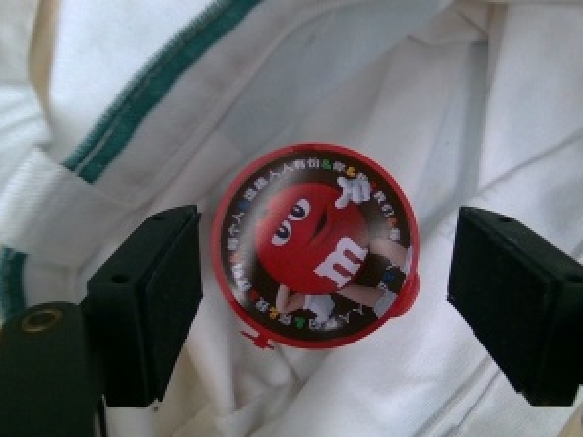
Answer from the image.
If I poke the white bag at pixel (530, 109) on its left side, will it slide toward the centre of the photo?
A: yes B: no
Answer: B
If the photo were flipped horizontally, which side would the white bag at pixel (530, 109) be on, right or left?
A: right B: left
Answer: B
